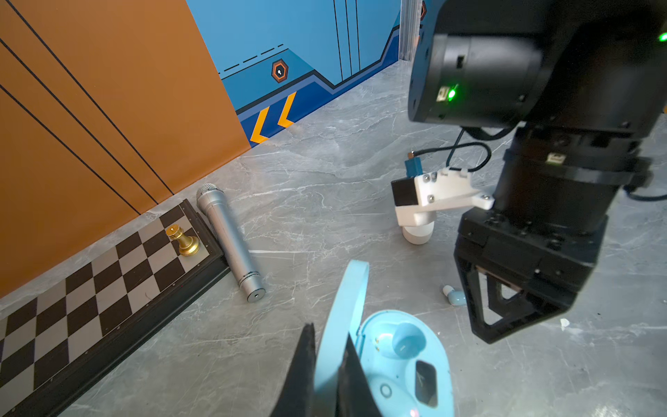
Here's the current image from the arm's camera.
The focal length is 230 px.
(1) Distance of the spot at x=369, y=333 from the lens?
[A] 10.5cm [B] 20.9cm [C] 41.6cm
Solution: A
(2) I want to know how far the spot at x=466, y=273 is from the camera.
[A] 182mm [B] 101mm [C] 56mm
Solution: A
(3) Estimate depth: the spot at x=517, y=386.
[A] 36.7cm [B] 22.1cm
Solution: B
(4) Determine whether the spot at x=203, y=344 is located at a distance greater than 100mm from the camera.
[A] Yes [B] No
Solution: A
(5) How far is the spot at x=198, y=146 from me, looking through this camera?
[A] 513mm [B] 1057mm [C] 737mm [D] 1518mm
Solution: A
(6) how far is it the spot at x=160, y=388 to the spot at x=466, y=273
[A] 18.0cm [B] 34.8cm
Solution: B
